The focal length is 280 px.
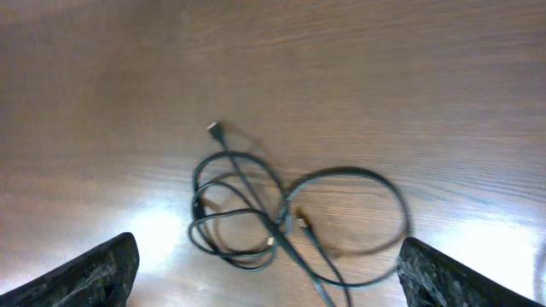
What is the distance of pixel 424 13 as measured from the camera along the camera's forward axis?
0.260 meters

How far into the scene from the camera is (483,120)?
0.851ft

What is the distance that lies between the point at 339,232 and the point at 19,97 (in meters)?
0.618

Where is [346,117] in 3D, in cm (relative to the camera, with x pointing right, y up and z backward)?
(8.4, 3.8, -30.5)

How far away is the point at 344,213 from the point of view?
327mm

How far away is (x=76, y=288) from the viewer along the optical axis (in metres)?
0.065

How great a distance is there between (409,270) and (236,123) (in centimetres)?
29.3

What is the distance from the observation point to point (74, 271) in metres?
0.068

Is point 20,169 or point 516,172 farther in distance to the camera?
point 20,169

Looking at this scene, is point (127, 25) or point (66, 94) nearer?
point (127, 25)

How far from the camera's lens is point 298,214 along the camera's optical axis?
350 mm

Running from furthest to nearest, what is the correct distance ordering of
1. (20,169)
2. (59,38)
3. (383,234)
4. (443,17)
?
1. (20,169)
2. (59,38)
3. (383,234)
4. (443,17)

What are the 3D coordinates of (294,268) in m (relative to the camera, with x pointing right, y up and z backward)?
(0.032, -0.154, -0.367)

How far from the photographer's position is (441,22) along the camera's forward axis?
25.7cm

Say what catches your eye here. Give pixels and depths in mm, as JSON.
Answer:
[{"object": "wooden table", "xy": [358, 77], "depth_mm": 292}]

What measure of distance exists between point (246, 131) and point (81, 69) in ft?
1.007

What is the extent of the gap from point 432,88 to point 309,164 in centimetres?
15.0

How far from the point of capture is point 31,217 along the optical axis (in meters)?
0.580
